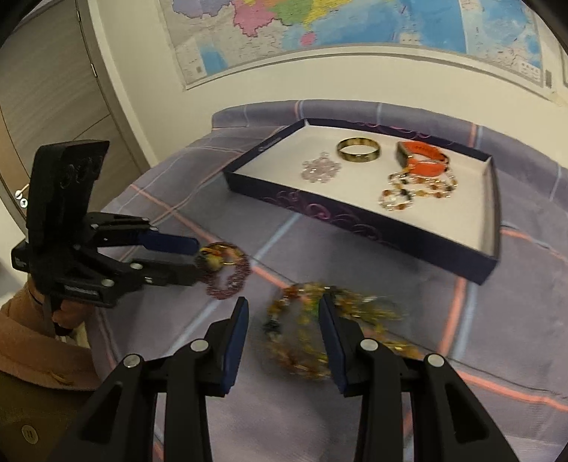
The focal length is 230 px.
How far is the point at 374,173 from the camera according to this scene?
0.249 meters

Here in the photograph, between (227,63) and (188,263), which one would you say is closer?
(188,263)

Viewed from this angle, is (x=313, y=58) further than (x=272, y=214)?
Yes

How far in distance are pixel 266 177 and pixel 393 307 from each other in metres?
0.218

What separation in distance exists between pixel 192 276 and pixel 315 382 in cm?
11.7

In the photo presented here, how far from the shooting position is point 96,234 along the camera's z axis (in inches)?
6.03

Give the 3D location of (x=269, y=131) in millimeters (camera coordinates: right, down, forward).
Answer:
(-27, -192, 415)

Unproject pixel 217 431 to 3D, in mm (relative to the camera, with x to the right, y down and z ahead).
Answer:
(-41, 122, 96)

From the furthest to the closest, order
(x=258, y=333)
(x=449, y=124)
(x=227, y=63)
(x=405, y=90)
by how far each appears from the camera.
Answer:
(x=227, y=63) > (x=405, y=90) > (x=449, y=124) > (x=258, y=333)

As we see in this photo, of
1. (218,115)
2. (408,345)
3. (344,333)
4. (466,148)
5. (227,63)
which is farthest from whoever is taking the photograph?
(218,115)

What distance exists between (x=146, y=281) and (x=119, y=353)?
0.295 feet

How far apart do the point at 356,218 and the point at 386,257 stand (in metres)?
0.040

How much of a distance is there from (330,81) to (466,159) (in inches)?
11.01

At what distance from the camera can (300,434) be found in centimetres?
9.0

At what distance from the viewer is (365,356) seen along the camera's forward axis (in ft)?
0.225

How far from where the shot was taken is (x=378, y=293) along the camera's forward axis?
14.7 cm

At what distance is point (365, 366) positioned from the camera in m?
0.066

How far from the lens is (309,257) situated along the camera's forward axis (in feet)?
0.606

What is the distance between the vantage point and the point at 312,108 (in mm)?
406

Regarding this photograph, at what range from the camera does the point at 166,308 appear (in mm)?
176

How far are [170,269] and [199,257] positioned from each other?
45mm

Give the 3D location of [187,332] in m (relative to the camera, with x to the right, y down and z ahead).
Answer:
(-0.076, 0.079, 0.155)

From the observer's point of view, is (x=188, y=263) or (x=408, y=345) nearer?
(x=408, y=345)
